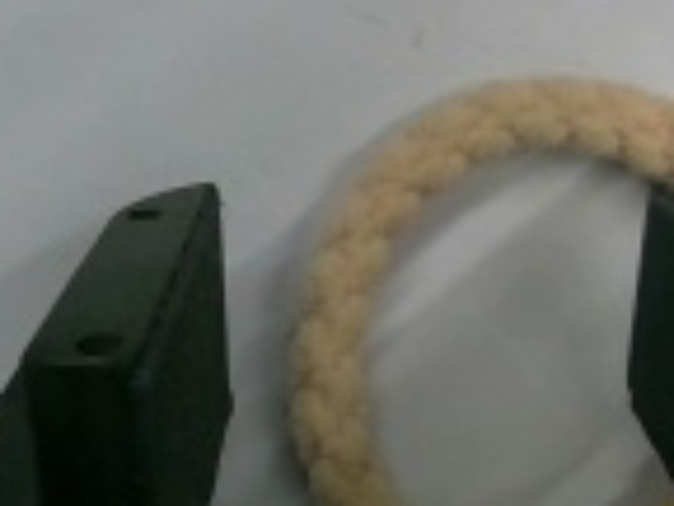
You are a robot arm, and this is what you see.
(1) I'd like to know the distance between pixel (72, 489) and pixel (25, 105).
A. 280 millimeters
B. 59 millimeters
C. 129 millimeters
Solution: B.
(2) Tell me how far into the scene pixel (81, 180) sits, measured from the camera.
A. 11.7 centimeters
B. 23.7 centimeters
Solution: A.
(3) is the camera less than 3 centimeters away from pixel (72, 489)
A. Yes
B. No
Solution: B.
